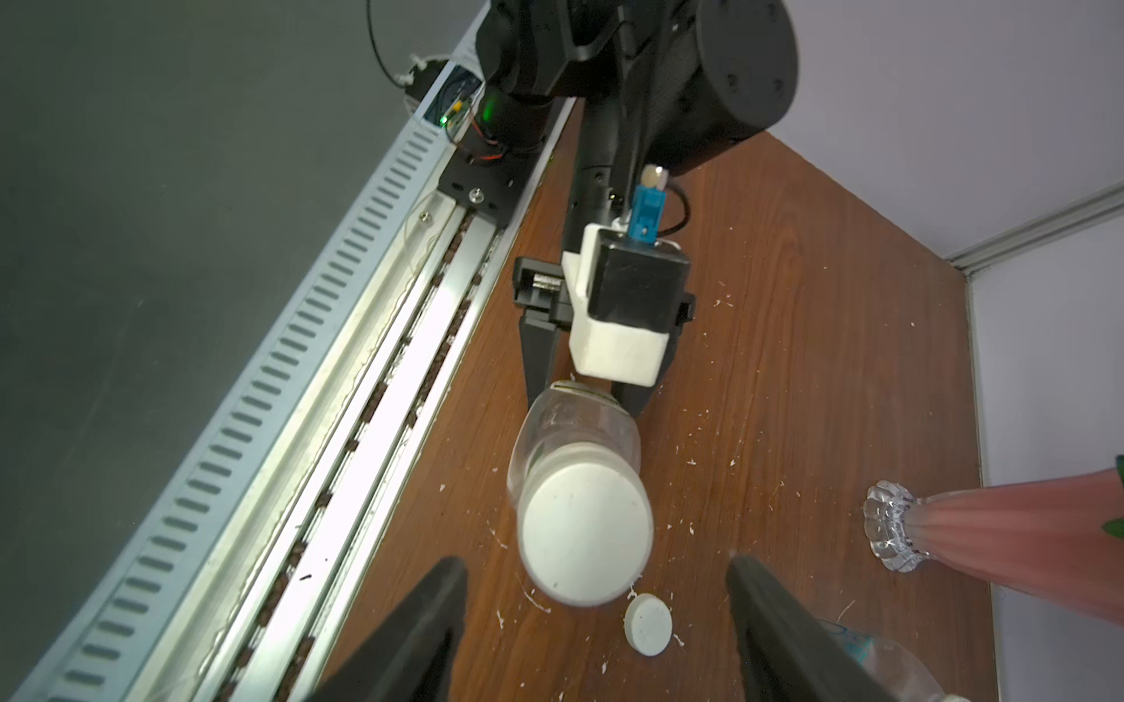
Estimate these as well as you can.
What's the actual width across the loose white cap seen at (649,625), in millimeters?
47
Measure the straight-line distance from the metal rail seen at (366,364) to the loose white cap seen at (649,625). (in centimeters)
31.1
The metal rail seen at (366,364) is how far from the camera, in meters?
0.313
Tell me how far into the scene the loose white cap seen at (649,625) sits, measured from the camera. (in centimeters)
33.6
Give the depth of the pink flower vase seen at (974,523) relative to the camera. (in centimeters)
35.3
